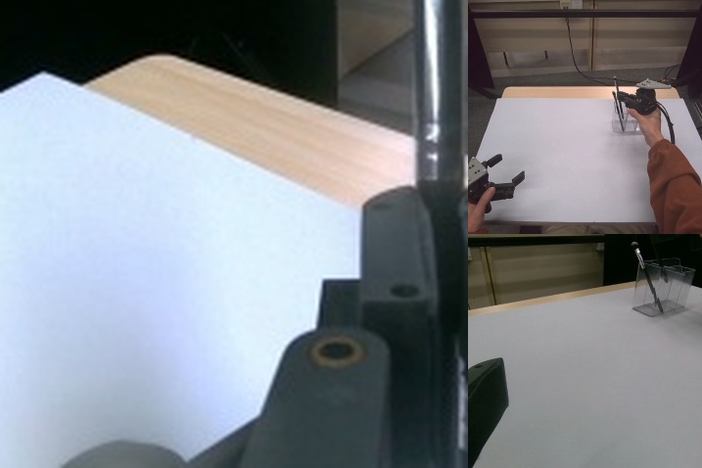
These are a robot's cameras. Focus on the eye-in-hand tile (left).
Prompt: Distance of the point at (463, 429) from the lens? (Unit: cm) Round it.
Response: 9 cm

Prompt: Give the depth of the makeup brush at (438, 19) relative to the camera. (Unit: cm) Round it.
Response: 10 cm

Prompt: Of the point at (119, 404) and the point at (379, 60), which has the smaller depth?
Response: the point at (119, 404)

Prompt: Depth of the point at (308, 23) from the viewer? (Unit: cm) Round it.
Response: 130 cm

